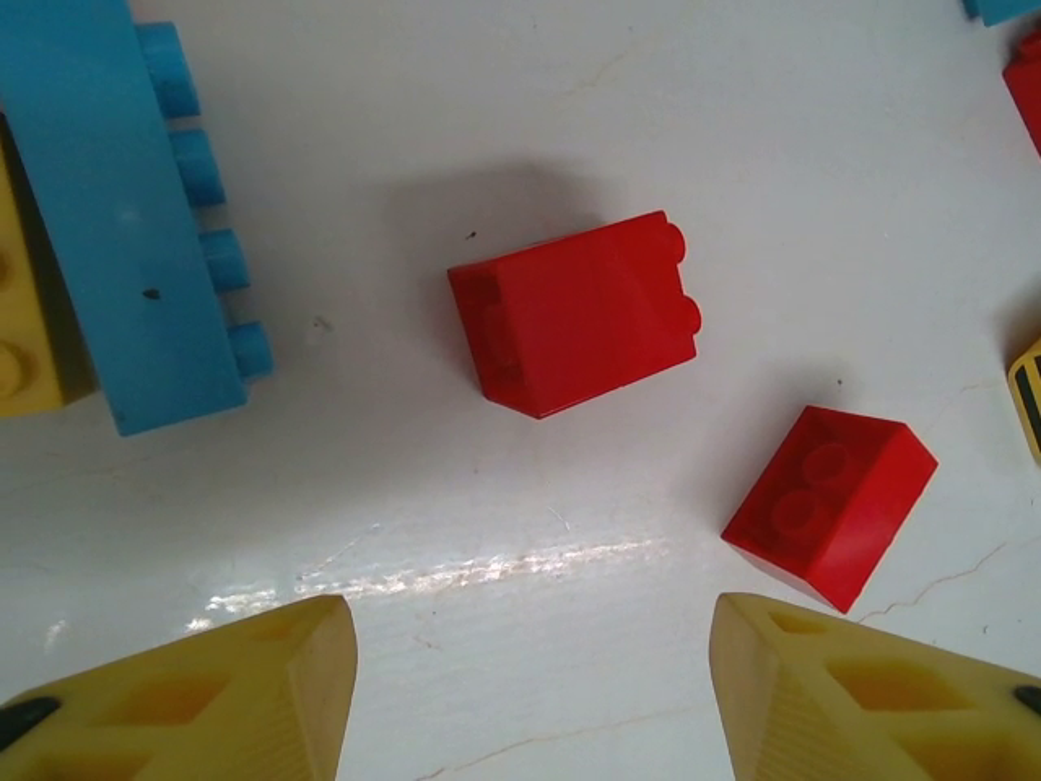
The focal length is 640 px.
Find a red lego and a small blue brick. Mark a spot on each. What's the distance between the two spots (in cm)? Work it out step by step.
Red lego: pixel (576, 316), depth ≈ 12.2 cm
Small blue brick: pixel (91, 82), depth ≈ 9.0 cm
Difference in the image plane ≈ 7.7 cm
Depth difference = 12.2 − 9.0 = 3.2 cm
Distance = √(difference in the image plane² + depth difference²) = √(7.7² + 3.2²) = 8.3 cm
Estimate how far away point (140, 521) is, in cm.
12.7
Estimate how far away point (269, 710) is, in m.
0.07
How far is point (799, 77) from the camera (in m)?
0.17
